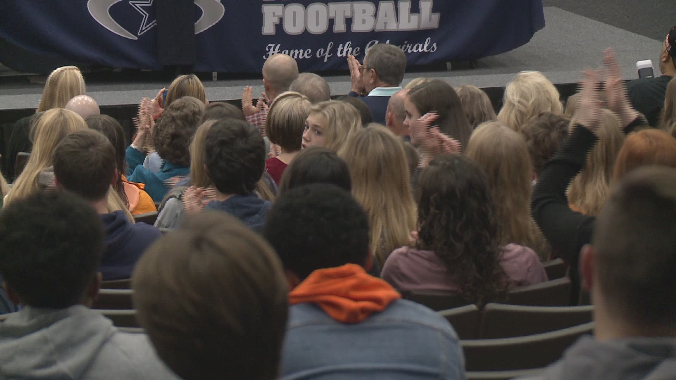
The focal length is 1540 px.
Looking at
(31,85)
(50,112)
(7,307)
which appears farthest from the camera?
(31,85)

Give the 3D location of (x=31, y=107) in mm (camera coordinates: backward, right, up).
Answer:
(-11516, -2290, 620)

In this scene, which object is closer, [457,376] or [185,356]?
[185,356]

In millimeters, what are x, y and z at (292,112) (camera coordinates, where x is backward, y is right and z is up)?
(-7023, -208, 356)

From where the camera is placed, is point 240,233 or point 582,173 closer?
point 240,233

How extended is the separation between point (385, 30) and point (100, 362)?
1102cm

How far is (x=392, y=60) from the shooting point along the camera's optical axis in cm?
955

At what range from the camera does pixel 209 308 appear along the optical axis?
6.53 feet

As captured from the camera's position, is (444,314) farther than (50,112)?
No

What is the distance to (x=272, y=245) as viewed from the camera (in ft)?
9.98

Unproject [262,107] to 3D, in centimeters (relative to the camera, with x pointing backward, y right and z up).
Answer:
(-966, -47, 52)

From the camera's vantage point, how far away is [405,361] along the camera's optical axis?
2689 millimetres

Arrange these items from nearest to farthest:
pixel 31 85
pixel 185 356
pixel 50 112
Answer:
pixel 185 356 → pixel 50 112 → pixel 31 85

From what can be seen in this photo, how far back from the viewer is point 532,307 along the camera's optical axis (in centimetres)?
404

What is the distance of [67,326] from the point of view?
2.71 m

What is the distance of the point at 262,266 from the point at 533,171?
4370 millimetres

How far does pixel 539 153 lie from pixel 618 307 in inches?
164

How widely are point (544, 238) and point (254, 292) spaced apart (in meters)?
3.47

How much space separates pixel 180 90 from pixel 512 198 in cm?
426

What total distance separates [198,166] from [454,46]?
8.42 meters

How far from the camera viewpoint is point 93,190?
4926 millimetres

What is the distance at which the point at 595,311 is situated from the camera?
2176mm

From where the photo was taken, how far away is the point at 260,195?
19.1ft
